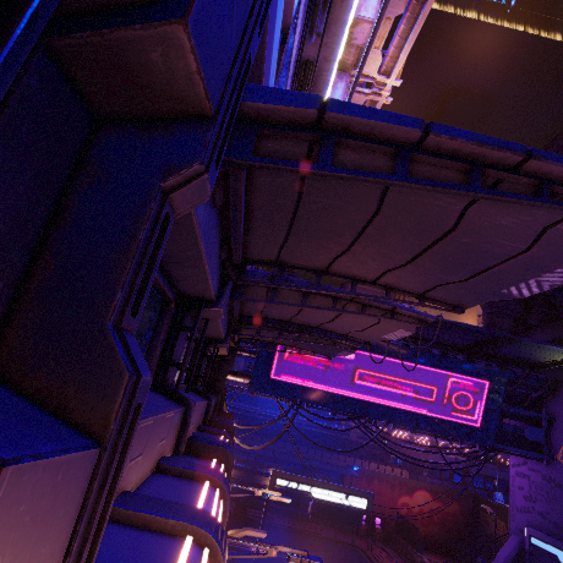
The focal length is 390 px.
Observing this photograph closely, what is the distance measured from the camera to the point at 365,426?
24.0 m

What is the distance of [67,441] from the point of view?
1.32 meters

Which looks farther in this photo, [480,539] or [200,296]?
[480,539]

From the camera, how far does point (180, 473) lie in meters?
4.71

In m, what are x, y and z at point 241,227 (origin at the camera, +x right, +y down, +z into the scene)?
(-0.49, -0.68, 4.78)

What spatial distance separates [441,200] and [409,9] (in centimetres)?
1326

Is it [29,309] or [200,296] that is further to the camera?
[200,296]

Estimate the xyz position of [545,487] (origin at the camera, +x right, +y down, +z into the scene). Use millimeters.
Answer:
(15091, 11706, 23491)

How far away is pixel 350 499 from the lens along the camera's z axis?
2048 cm

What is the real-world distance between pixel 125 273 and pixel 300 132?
2.09 m

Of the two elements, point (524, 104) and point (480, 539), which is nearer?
point (480, 539)

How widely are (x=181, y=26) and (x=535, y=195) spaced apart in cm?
343

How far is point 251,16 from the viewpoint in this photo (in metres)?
2.09

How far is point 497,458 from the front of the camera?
4425cm

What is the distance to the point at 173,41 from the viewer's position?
146 centimetres

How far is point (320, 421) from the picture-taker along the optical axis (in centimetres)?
4271

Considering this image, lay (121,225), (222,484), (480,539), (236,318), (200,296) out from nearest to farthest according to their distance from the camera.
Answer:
(121,225) < (222,484) < (200,296) < (236,318) < (480,539)

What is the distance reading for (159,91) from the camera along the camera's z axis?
1.70 meters

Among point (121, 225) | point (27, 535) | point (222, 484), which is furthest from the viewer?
point (222, 484)

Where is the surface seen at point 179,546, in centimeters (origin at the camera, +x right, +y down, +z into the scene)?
(-69, 177, 276)

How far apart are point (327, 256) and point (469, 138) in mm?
3122

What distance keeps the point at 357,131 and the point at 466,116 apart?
83501 millimetres

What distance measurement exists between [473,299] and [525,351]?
59.6 ft
